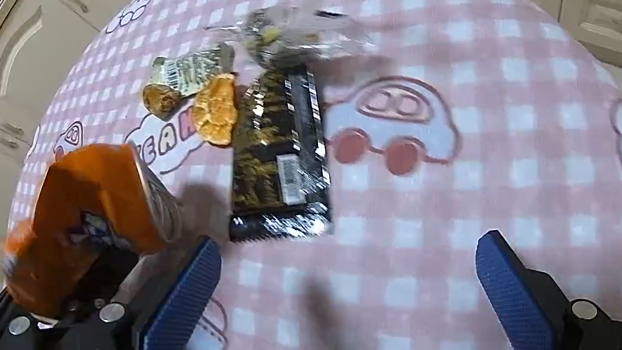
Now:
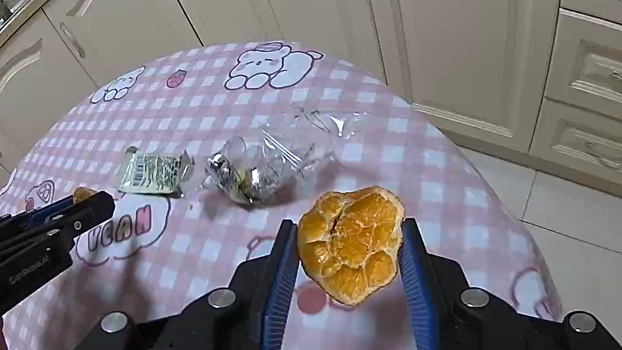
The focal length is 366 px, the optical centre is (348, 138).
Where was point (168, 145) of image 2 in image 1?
[202, 41]
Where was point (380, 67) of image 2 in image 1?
out of view
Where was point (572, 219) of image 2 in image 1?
hidden
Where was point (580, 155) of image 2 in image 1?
[609, 33]
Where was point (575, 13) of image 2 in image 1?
out of view
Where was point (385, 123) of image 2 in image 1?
out of view
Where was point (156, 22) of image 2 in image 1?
out of view
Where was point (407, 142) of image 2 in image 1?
out of view
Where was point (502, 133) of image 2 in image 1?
hidden
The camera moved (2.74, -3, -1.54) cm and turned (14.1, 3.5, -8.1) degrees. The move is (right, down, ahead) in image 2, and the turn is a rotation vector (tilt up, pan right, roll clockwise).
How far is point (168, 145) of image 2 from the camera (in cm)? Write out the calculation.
In image 1: (202, 41)
Lens distortion: too large to triangulate
Depth by eye ≈ 26.0 cm
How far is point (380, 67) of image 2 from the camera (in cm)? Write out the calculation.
In image 1: out of view, so can't triangulate
Depth by eye ≈ 93.0 cm
